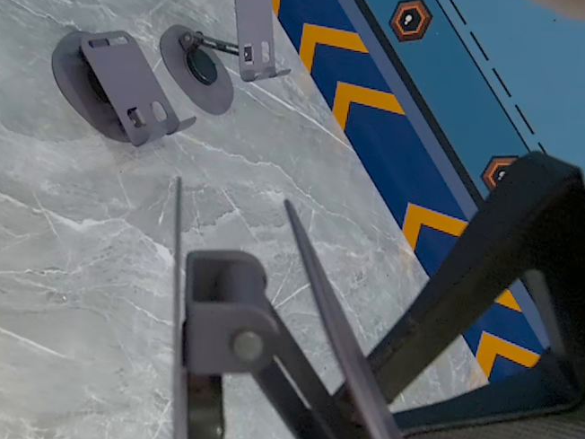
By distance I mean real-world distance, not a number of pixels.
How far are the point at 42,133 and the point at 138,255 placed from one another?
0.298 feet

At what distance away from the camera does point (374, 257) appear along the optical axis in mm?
622

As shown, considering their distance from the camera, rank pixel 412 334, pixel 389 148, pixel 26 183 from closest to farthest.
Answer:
pixel 412 334 → pixel 26 183 → pixel 389 148

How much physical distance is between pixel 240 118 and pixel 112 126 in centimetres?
16.1

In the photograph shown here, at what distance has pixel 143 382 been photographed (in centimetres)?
32.2

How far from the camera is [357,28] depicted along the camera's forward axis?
748mm

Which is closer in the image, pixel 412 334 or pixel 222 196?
pixel 412 334

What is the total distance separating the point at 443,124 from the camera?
729 millimetres

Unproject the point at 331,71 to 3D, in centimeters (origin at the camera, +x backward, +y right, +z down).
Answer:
(-76.9, 4.0, -17.2)

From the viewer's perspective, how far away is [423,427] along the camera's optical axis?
15.5 centimetres

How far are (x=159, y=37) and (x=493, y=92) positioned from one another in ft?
1.259

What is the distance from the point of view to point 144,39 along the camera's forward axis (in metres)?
0.473

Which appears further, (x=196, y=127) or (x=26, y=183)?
(x=196, y=127)

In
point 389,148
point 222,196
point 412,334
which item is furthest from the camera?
point 389,148

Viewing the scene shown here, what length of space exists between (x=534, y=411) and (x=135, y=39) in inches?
15.61

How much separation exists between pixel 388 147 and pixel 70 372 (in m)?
0.541

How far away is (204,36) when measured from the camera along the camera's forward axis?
50.7cm

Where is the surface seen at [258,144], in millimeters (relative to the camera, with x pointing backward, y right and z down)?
(-540, -35, -62)

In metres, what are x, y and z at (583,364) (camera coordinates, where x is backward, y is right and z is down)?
(-0.158, 0.066, 0.032)

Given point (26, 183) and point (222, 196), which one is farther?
point (222, 196)

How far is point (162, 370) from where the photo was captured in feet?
1.109

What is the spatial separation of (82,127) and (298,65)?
1.188 ft

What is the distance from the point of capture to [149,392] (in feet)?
1.062
